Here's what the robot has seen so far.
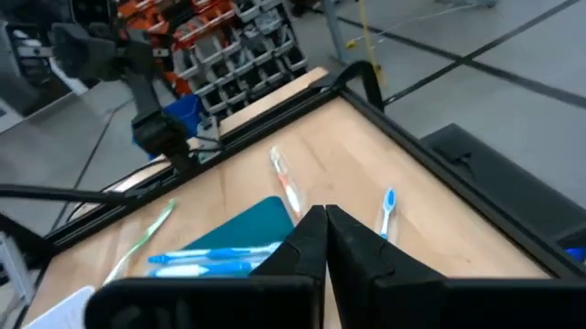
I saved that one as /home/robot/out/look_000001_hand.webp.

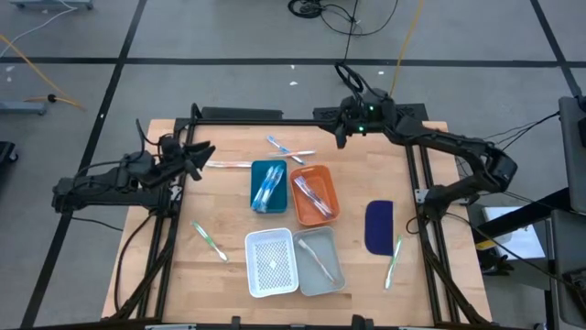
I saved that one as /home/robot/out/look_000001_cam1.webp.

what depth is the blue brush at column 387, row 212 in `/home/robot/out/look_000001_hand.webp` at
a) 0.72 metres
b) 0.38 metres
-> b
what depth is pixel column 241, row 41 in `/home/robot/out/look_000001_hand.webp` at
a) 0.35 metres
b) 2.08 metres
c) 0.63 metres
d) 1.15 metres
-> b
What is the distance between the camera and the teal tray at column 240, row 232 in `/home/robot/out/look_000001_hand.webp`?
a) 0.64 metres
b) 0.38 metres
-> b
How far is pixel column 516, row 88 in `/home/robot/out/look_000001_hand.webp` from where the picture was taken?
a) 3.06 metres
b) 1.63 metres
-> b
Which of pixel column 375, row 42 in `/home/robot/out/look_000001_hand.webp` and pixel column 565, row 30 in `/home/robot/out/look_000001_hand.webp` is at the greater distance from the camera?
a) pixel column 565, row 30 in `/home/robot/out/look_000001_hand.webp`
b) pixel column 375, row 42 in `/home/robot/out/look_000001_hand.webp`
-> b
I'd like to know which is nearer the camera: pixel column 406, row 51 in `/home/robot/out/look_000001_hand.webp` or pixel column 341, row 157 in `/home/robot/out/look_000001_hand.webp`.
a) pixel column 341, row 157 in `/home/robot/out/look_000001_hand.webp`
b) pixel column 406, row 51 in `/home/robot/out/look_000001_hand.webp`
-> a
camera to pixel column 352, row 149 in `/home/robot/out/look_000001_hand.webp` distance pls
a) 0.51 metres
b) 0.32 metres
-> a
